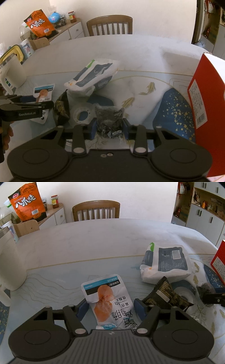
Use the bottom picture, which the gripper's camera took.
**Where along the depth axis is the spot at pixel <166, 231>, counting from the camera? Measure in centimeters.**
37.9 cm

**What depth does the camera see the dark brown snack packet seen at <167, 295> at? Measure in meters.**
0.134 m

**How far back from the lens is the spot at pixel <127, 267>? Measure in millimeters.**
219 mm

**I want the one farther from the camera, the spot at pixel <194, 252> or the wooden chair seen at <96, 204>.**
the wooden chair seen at <96, 204>

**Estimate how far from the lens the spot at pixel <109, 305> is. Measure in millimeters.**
125 mm

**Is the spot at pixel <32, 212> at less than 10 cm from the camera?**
no

